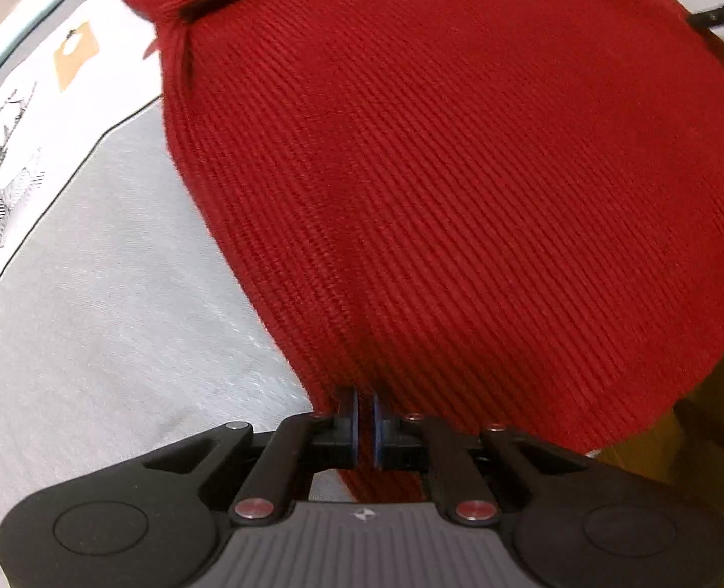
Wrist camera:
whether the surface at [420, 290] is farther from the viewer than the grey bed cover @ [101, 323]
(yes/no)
No

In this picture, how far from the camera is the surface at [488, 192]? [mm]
170 mm

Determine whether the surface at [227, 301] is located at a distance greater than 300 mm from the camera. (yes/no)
No

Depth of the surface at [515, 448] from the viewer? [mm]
82 mm

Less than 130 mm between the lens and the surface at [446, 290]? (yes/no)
No

